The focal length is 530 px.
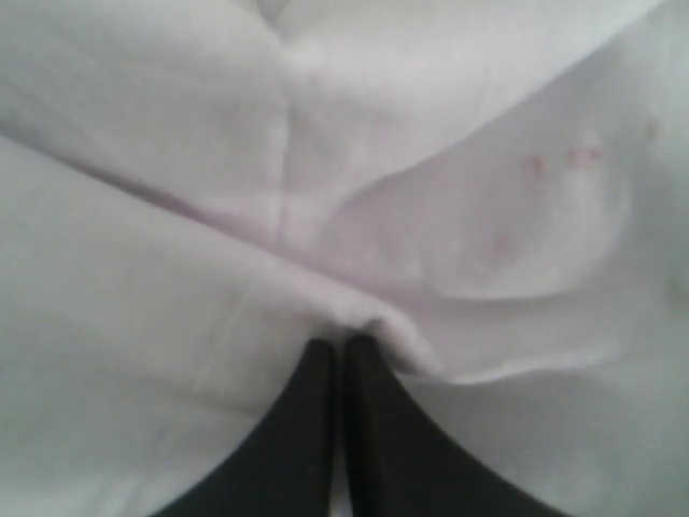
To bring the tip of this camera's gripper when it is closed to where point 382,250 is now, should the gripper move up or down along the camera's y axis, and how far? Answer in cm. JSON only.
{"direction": "up", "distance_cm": 2.9}

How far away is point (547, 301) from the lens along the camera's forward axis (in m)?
0.118

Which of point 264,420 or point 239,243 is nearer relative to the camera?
point 264,420

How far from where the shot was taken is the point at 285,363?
0.116 meters

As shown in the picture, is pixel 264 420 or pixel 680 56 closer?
pixel 264 420

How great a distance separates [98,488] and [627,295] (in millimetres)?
122

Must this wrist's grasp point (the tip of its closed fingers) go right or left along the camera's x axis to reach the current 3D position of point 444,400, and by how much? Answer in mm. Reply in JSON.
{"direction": "right", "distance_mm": 23}

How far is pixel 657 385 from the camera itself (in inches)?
4.62

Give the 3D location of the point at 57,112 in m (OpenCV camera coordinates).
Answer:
(-0.060, -0.026, 0.112)

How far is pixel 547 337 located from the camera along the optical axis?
117mm

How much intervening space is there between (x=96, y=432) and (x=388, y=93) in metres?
0.095

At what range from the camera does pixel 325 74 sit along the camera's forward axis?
112 mm

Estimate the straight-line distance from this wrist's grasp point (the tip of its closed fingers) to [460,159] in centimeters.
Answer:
5.6

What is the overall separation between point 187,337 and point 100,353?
18mm

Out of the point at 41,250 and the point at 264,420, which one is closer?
the point at 264,420

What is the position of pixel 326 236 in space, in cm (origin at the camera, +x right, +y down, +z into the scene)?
(-0.4, 0.0, 11.7)

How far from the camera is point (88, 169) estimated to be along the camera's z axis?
0.378ft

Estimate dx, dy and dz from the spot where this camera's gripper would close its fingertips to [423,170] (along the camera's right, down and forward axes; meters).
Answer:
(0.019, -0.047, 0.000)

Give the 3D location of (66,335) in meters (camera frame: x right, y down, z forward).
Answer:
(-0.058, 0.021, 0.112)

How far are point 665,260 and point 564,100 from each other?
0.138ft

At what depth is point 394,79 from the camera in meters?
0.113

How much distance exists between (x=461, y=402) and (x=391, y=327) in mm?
23

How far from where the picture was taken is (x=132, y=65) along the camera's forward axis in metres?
0.112

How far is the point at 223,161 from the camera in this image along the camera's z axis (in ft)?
0.377

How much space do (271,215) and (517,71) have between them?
62mm
